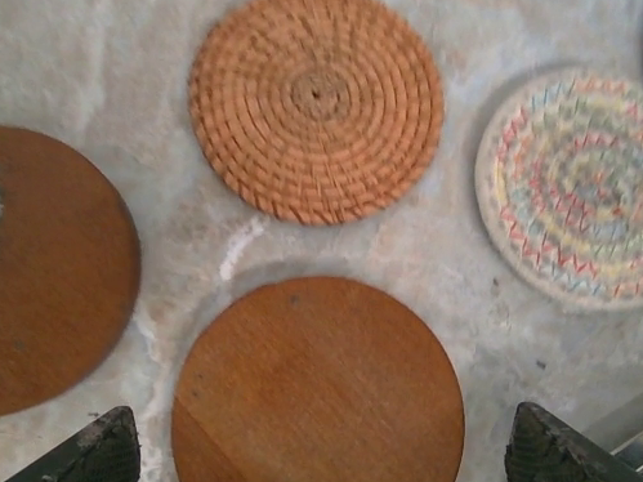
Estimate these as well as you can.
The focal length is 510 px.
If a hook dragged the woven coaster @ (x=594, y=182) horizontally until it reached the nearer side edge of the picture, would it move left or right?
Right
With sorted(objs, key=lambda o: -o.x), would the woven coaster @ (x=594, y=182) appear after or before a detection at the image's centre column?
Before
